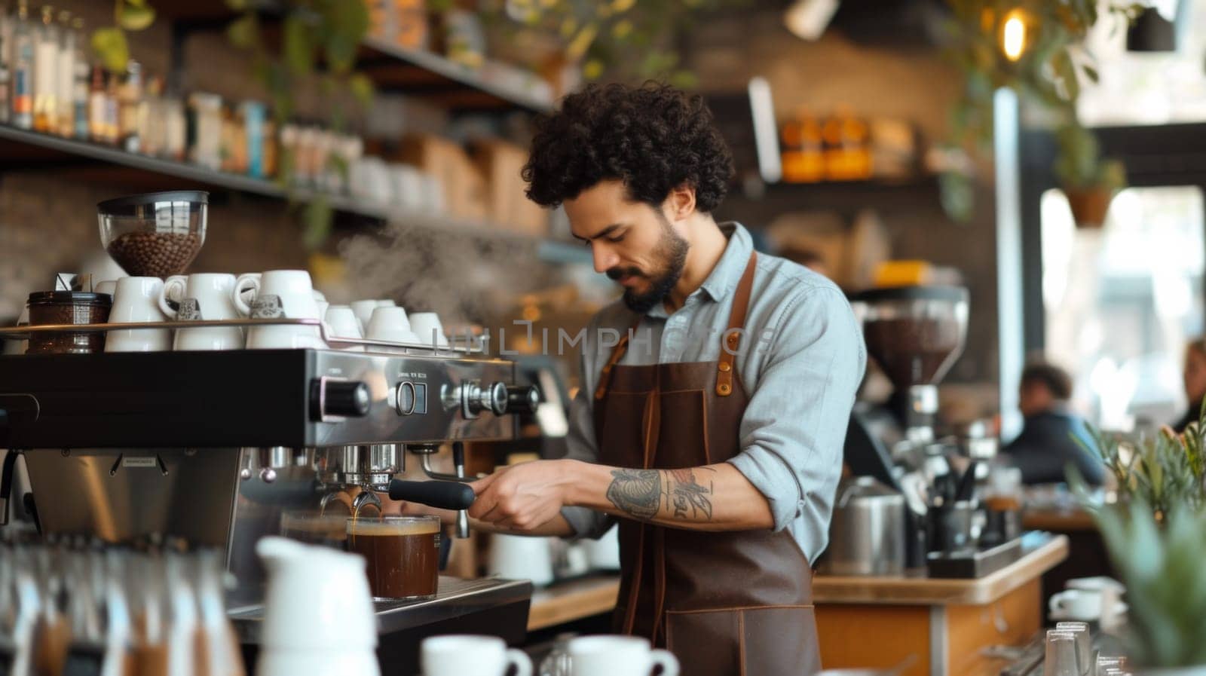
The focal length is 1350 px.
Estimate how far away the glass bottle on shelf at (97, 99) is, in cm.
305.5
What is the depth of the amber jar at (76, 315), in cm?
166.1
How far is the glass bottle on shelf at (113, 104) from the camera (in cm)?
310.5
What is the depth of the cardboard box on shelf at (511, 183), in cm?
491.4
